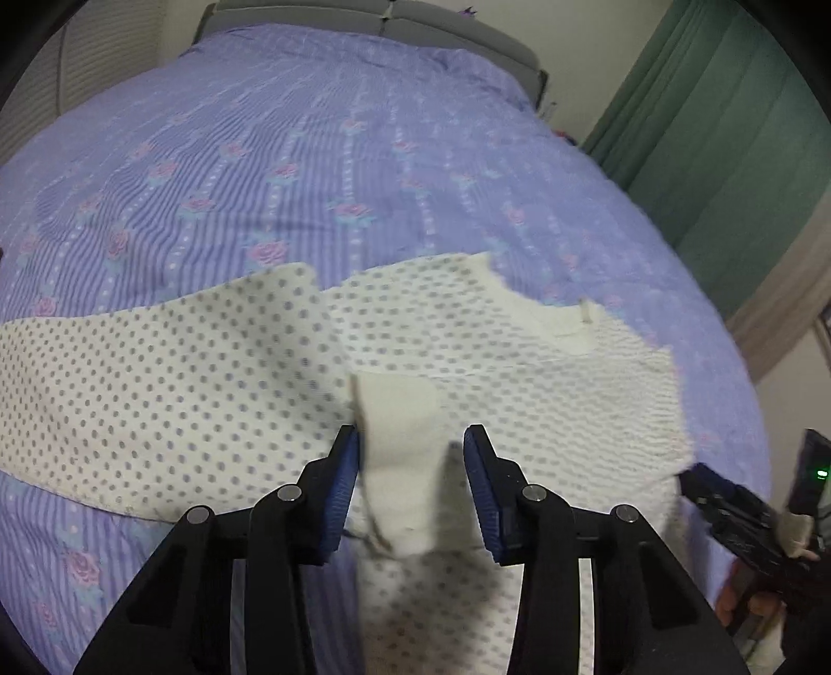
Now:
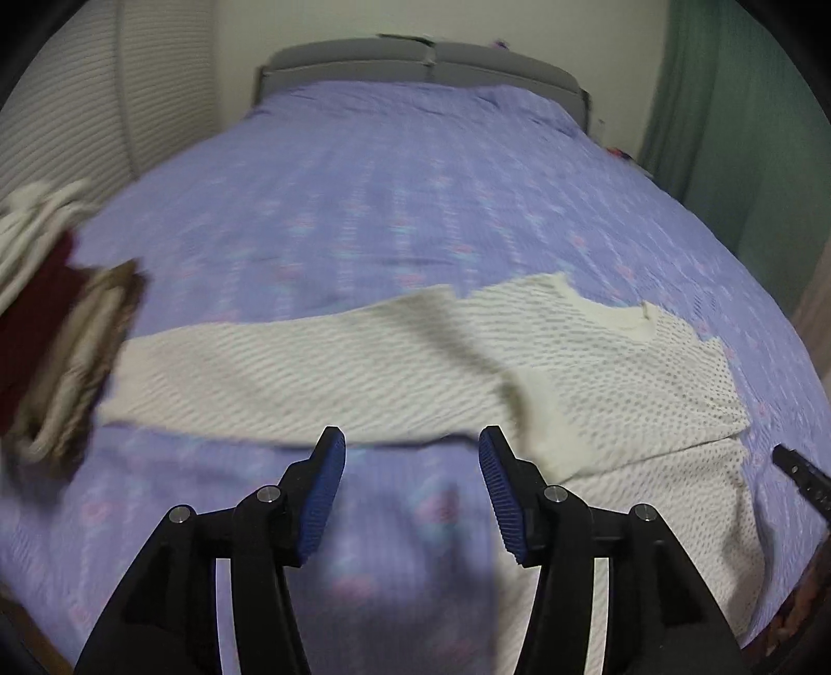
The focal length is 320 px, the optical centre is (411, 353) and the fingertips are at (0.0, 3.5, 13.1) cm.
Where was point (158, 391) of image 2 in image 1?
out of view
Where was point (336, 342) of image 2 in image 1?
[153, 349]
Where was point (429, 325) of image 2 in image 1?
[271, 327]
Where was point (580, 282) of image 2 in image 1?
[511, 268]
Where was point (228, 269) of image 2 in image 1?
[66, 237]
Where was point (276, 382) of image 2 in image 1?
[85, 409]
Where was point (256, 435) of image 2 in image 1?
[66, 486]
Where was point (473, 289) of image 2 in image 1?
[355, 271]
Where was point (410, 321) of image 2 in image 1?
[246, 320]
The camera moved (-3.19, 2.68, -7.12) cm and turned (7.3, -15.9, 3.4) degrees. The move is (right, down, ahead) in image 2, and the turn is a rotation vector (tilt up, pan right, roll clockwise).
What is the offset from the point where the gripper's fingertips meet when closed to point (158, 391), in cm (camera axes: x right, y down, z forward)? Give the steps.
In image 1: out of view, so can't triangulate
Estimated depth ≈ 16.8 cm
Right of the camera ≈ -17.3 cm
Down from the camera ≈ 2.6 cm
From the fingertips = (right, down, depth) - fingertips = (-17.3, 2.6, 16.8) - (0.0, 3.5, 13.1) = (-17.3, -0.9, 3.7) cm
Between the fingers? no
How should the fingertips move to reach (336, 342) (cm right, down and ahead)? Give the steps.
In image 1: (153, 349)
Lens distortion: too large to triangulate
Estimated depth ≈ 20.4 cm
Right of the camera = (x - centre x) · depth / focal length = (336 - 411) · 20.4 / 320 = -4.8 cm
Down from the camera = (y - centre y) · depth / focal length = (342 - 353) · 20.4 / 320 = -0.7 cm
From the fingertips = (right, down, depth) - fingertips = (-4.8, -0.7, 20.4) - (0.0, 3.5, 13.1) = (-4.8, -4.2, 7.3) cm
Between the fingers? no
